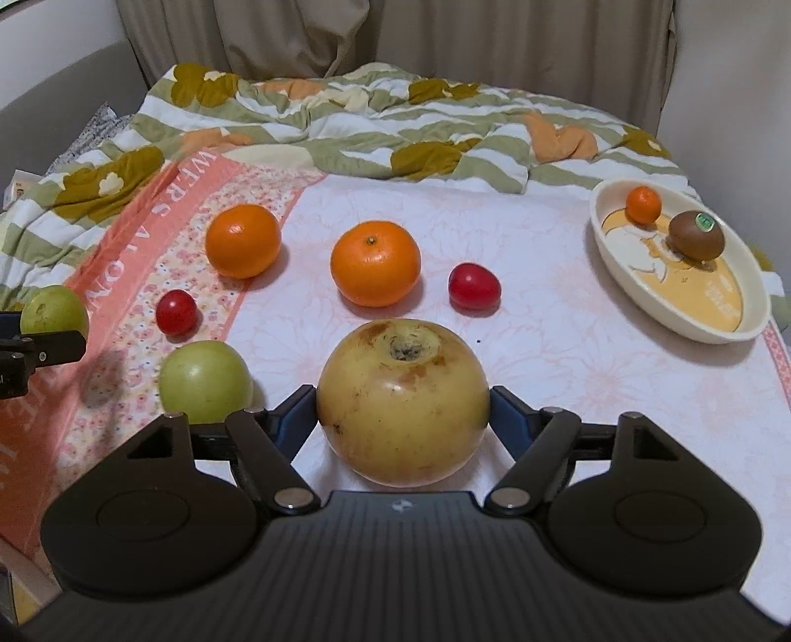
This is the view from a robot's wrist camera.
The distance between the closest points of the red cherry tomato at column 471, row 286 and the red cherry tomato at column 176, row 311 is 17.2 centimeters.
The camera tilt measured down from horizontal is 53°.
